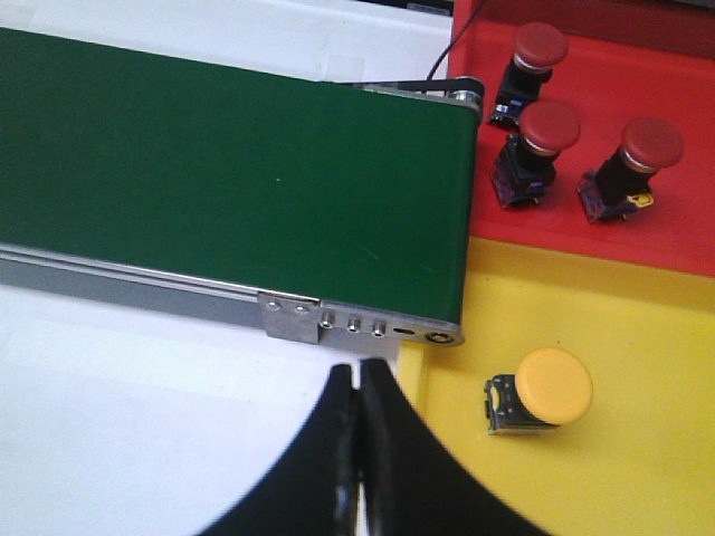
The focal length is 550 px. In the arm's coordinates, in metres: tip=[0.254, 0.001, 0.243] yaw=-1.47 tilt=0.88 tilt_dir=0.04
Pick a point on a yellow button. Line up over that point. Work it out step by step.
Yellow button: pixel (554, 388)
Where the gripper would land: (339, 511)
Gap right in the picture ≈ 0.102 m
Gap up in the picture ≈ 0.047 m
Picture right, in the arm's axes = (cos(yaw), sin(yaw)) = (cos(-1.47), sin(-1.47)) = (0.101, -0.995)
Picture up, in the arm's axes = (-sin(yaw), cos(yaw)) = (0.995, 0.101)
Move = gap right × picture right + gap up × picture up = 0.102 × (0.101, -0.995) + 0.047 × (0.995, 0.101) = (0.057, -0.097) m
Goal = tip + move = (0.254, 0.001) + (0.057, -0.097) = (0.311, -0.096) m
Length of the move = √(0.057² + (-0.097)²) = 0.113 m
Lined up already (within 0.02 m)? 0.113 ≥ 0.02, so no
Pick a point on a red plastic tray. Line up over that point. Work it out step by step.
Red plastic tray: pixel (615, 83)
Where the gripper would land: (339, 511)
Gap right in the picture ≈ 0.229 m
Gap up in the picture ≈ 0.324 m
Picture right, in the arm's axes = (cos(yaw), sin(yaw)) = (cos(-1.47), sin(-1.47)) = (0.101, -0.995)
Picture up, in the arm's axes = (-sin(yaw), cos(yaw)) = (0.995, 0.101)
Move = gap right × picture right + gap up × picture up = 0.229 × (0.101, -0.995) + 0.324 × (0.995, 0.101) = (0.346, -0.195) m
Goal = tip + move = (0.254, 0.001) + (0.346, -0.195) = (0.600, -0.194) m
Length of the move = √(0.346² + (-0.195)²) = 0.397 m
Lined up already (within 0.02 m)? 0.397 ≥ 0.02, so no
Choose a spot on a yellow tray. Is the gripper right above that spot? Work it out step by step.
Yellow tray: pixel (629, 469)
Where the gripper would land: (339, 511)
Gap right in the picture ≈ 0.171 m
Gap up in the picture ≈ 0.022 m
Picture right, in the arm's axes = (cos(yaw), sin(yaw)) = (cos(-1.47), sin(-1.47)) = (0.101, -0.995)
Picture up, in the arm's axes = (-sin(yaw), cos(yaw)) = (0.995, 0.101)
Move = gap right × picture right + gap up × picture up = 0.171 × (0.101, -0.995) + 0.022 × (0.995, 0.101) = (0.039, -0.168) m
Goal = tip + move = (0.254, 0.001) + (0.039, -0.168) = (0.293, -0.167) m
Length of the move = √(0.039² + (-0.168)²) = 0.172 m
Lined up (within 0.02 m)? 0.172 ≥ 0.02, so no
